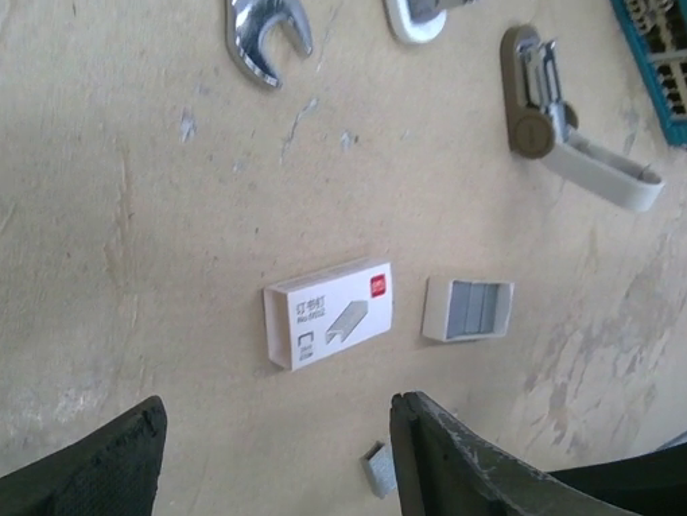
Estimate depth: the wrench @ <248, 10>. 7.6 in
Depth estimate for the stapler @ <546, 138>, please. 11.6 in
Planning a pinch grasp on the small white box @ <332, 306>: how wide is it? 1.3 in
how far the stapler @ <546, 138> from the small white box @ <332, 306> 6.2 in
